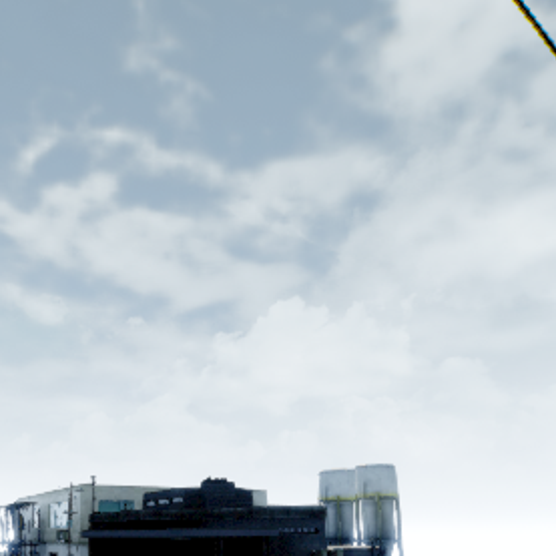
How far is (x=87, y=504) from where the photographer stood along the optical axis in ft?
170

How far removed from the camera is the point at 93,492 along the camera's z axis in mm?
52417

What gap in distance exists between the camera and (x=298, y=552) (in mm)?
31541

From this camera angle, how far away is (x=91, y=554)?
41099mm

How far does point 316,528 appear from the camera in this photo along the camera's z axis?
32.9 metres

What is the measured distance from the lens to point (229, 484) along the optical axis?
129ft

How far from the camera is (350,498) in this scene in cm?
6756
